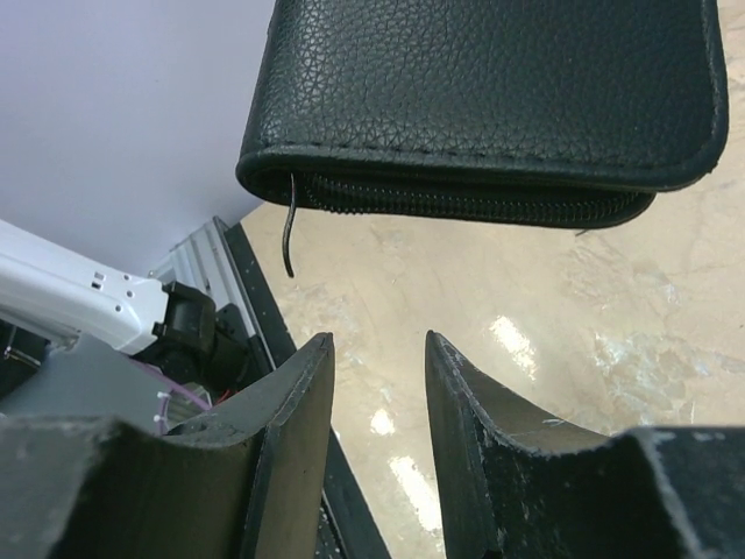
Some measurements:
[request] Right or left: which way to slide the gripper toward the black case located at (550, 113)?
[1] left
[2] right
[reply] 2
